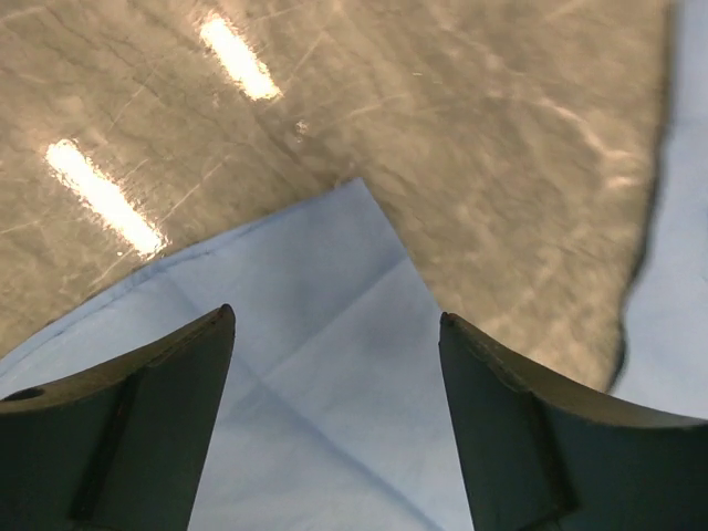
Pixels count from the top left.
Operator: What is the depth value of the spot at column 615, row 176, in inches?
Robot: 9.3 in.
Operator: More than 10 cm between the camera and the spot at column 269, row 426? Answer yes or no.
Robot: Yes.
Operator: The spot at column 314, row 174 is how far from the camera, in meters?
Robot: 0.204 m.
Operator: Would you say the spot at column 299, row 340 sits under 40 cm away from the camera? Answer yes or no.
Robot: Yes.
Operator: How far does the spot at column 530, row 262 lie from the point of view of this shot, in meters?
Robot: 0.242 m.
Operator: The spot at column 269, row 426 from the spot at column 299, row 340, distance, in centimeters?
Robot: 5.3 cm.
